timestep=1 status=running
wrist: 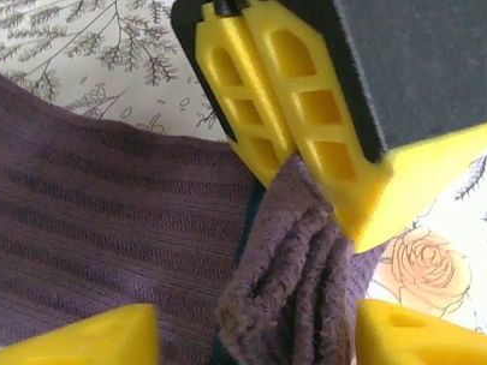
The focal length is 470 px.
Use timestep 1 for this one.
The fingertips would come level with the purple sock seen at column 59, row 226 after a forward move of five centimetres.
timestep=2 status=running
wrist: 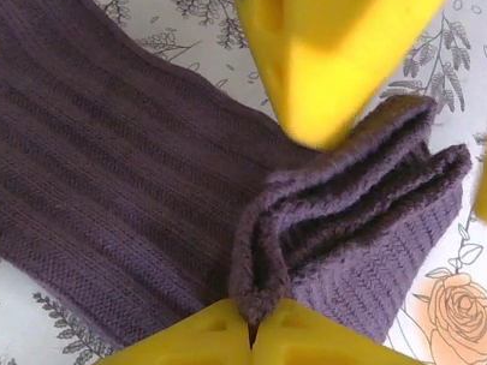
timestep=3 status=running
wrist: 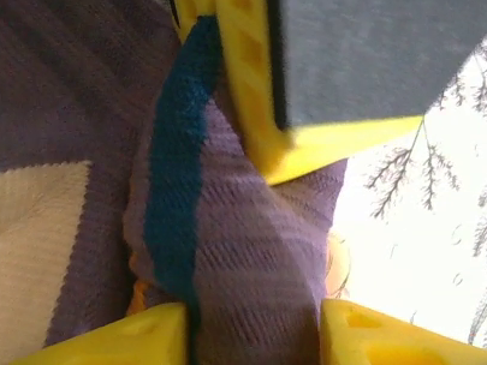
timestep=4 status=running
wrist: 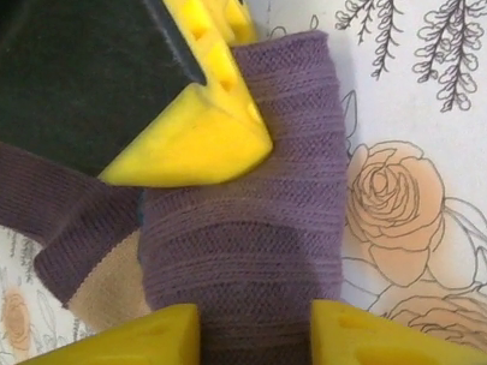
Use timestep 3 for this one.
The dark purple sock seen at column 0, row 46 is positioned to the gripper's left.
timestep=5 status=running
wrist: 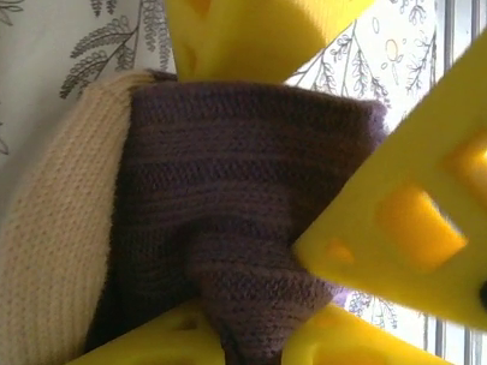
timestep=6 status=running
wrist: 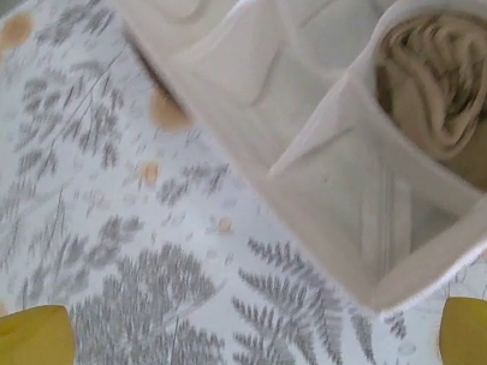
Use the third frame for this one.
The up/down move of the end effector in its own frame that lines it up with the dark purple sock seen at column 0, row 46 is five centimetres up.
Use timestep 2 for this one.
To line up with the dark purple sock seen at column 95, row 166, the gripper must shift left.
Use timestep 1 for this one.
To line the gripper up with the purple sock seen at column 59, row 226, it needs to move six centimetres to the left.
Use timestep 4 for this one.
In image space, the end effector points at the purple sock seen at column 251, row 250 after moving up.
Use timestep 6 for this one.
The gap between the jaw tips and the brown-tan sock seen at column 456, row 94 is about fifteen centimetres.
